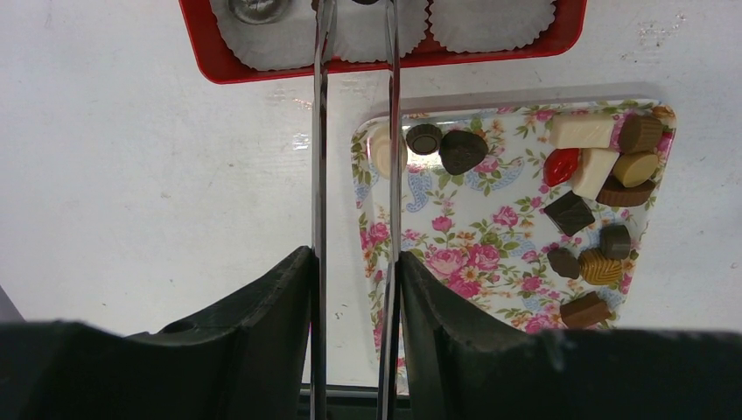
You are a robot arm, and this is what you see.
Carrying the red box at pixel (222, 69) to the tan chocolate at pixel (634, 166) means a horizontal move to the right in the frame.
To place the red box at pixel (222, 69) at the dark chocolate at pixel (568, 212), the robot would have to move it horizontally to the right in the image.
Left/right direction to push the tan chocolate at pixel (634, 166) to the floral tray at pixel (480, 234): left.
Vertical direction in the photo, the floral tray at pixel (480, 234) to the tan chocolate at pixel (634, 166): up.
